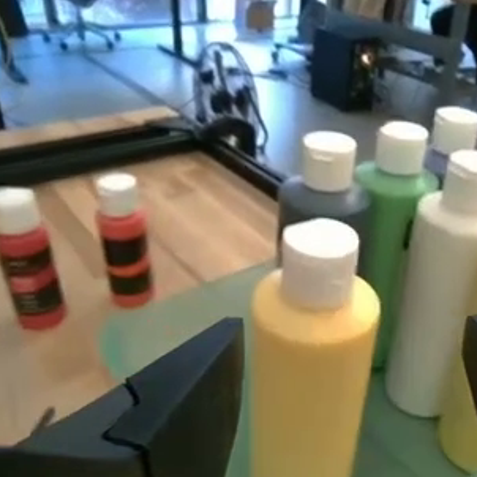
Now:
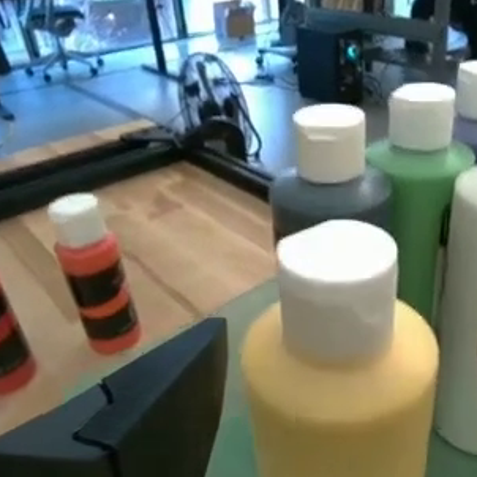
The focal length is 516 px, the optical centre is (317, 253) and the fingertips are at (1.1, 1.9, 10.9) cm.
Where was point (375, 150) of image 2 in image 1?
[362, 170]
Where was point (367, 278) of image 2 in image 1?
[337, 257]
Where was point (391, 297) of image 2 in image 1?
[351, 271]
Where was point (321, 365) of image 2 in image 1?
[302, 309]
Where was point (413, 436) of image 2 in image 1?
[356, 361]
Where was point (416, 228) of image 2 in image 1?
[386, 232]
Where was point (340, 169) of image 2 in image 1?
[333, 182]
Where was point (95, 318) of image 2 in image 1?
[120, 276]
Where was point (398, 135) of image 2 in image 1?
[382, 160]
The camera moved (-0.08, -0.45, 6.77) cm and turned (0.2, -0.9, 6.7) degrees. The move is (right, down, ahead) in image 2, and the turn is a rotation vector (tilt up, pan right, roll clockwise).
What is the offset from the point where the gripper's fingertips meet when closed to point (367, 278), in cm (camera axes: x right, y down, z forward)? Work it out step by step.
In image 1: (337, 257)
Lens distortion: small
With the camera's turn undone = (337, 257) rotated by (-0.2, 0.9, -6.7) degrees = (346, 256)
Parallax in y = 256 - 278 = -22 px
Pixels from centre = 256 - 253 = 3 px
Depth = (focal length · move down - pixels from centre · move ahead) / parallax = (516 · (-0.45) - 3 · 6.77) / (-22) = (-232.2 - 20.31) / (-22) = -252.51 / (-22) = 11.5 cm
Right of the camera = (x - centre x) · depth / focal length = (367 - 317) · 11.5 / 516 = 1.1 cm
Down from the camera = (y - centre y) · depth / focal length = (278 - 253) · 11.5 / 516 = 0.6 cm
Offset = (right, down, depth) - fingertips = (1.1, 0.6, 11.5) - (1.1, 1.9, 10.9) = (0.0, -1.3, 0.6) cm
Would the fingertips close on that exact spot? maybe
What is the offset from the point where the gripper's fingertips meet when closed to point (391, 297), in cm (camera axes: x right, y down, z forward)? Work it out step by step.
In image 1: (351, 271)
Lens distortion: small
With the camera's turn undone = (351, 271) rotated by (-0.2, 0.9, -6.7) degrees = (361, 268)
Parallax in x = 361 - 391 = -30 px
Pixels from centre = 361 - 317 = 44 px
Depth = (focal length · move right - pixels from centre · move ahead) / parallax = (516 · (-0.08) - 44 · 6.77) / (-30) = (-41.28 - 297.88) / (-30) = -339.16 / (-30) = 11.3 cm
Right of the camera = (x - centre x) · depth / focal length = (391 - 317) · 11.3 / 516 = 1.6 cm
Down from the camera = (y - centre y) · depth / focal length = (297 - 253) · 11.3 / 516 = 1.0 cm
Offset = (right, down, depth) - fingertips = (1.6, 1.0, 11.3) - (1.1, 1.9, 10.9) = (0.5, -0.9, 0.4) cm
Would the fingertips close on that exact spot? maybe
